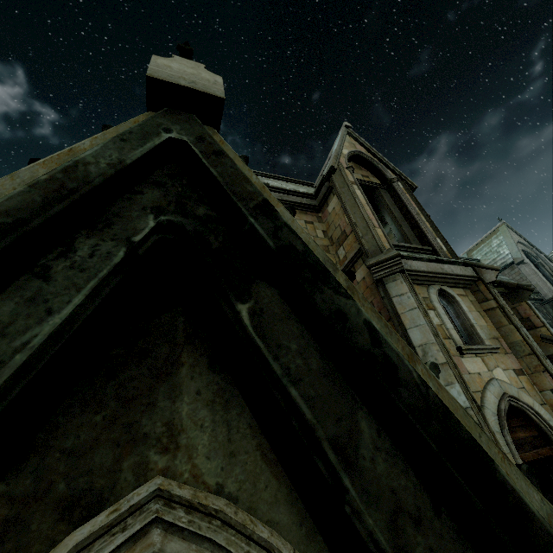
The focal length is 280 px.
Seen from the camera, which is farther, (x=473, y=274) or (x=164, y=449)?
(x=473, y=274)

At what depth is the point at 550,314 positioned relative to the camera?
23.6 meters

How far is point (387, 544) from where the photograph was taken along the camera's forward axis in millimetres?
817

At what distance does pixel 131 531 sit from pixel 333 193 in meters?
11.7

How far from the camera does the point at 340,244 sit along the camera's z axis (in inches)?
421

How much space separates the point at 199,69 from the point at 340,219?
9548 millimetres

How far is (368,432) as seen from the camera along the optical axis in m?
1.01

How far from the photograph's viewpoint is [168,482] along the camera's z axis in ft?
3.32

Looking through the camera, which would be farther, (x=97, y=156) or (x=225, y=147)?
(x=225, y=147)

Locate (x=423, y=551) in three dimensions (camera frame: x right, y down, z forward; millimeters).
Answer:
(447, 835, 839)

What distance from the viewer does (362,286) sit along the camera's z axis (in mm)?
9305

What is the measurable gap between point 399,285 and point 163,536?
24.6 ft

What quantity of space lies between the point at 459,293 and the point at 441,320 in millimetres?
1805

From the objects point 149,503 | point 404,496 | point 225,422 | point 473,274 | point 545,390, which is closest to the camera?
point 404,496

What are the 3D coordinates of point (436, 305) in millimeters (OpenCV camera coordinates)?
(4660, 842, 8039)

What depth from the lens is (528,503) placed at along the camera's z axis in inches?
35.7

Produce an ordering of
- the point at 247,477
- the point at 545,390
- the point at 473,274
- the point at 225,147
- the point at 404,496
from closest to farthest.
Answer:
1. the point at 404,496
2. the point at 247,477
3. the point at 225,147
4. the point at 545,390
5. the point at 473,274

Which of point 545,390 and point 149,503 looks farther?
point 545,390

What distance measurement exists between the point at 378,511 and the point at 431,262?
9295mm

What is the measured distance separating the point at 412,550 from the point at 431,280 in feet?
29.2

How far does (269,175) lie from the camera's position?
16.3 metres

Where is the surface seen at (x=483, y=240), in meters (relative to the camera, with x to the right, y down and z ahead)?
(23.32, -4.04, 31.16)

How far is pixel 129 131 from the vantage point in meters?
1.42
